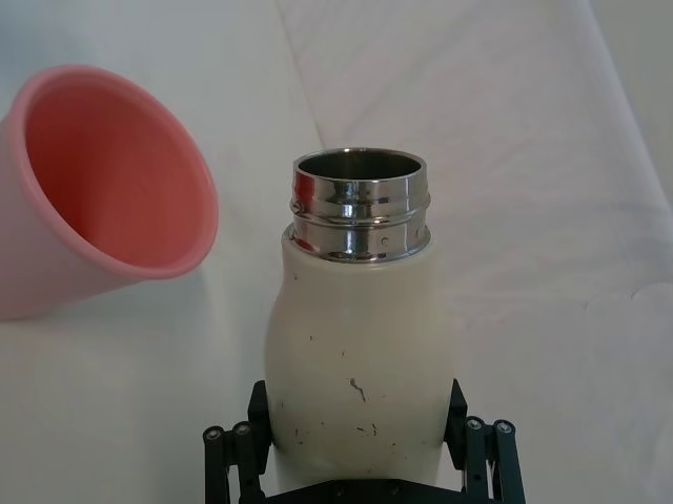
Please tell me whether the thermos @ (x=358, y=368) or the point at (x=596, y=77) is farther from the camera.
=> point at (x=596, y=77)
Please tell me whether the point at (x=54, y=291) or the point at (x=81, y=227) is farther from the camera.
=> point at (x=81, y=227)
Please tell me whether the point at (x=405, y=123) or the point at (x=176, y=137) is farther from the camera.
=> point at (x=405, y=123)
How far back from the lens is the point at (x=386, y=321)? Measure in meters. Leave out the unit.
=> 0.119
